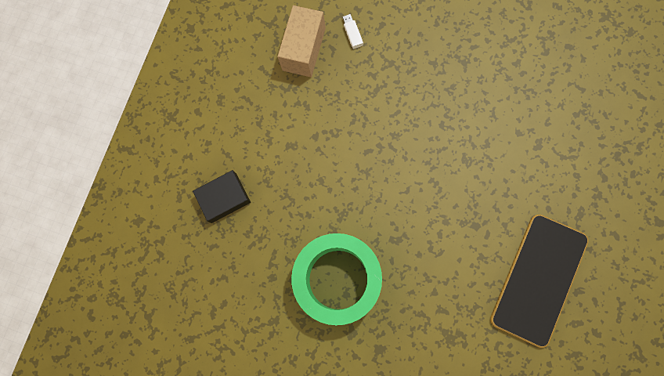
How long would a straight line from pixel 48,146 to the plug at 352,32 be? (Unit: m) Answer: 1.33 m
I want to know how far pixel 55,110 is from the camera. (Unit: m) Answer: 1.75 m
How far does the plug at 352,32 lie from the point of view of this shot? (Unit: m) Answer: 0.78 m
Find which of the box at 221,197 and pixel 130,59 lies farther from the camera. Answer: pixel 130,59
Depth reading at pixel 48,146? (Unit: m) Answer: 1.73 m
Please tell me the depth of pixel 536,334 as seen from the camera. (Unit: m) Answer: 0.69 m
Which one is farther, camera-wise: pixel 424,192 or pixel 97,14? Answer: pixel 97,14
